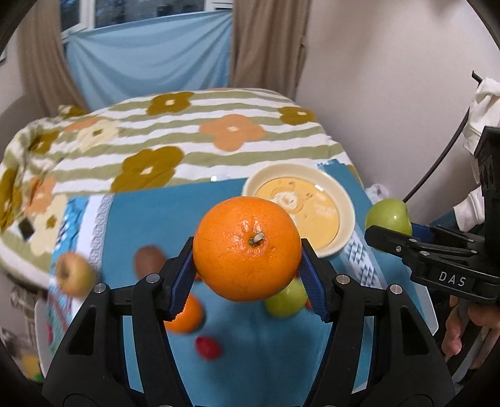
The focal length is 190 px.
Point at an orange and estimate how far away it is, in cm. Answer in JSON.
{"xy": [247, 246], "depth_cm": 8.3}
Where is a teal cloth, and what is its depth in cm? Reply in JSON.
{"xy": [282, 351], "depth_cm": 18.2}
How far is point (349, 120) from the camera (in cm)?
90.8
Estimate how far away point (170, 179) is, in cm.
58.7
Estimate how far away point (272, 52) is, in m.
1.161
